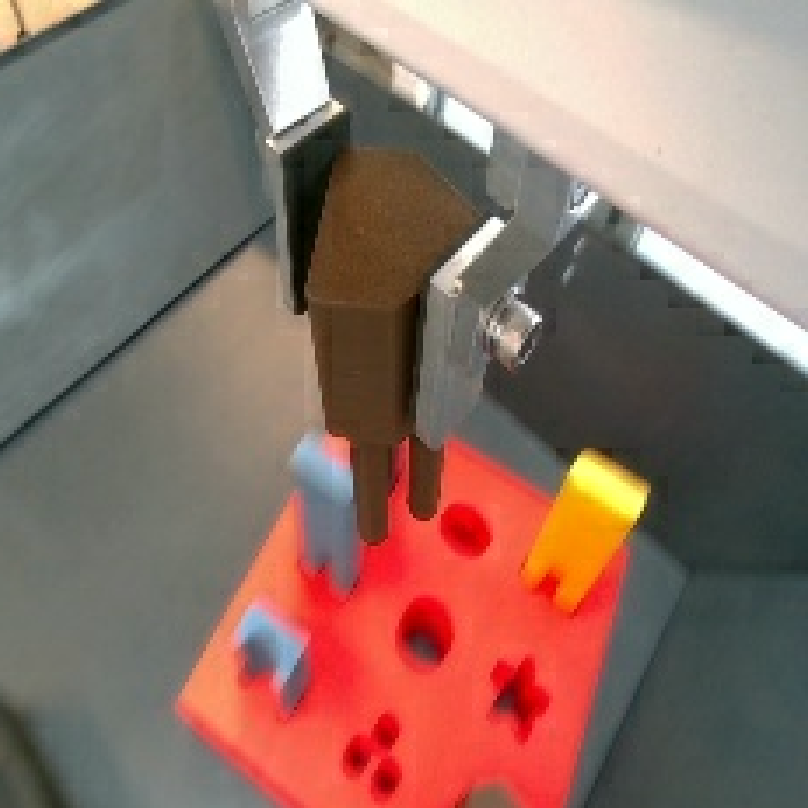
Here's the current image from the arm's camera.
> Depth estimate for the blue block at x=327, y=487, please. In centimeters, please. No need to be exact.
31
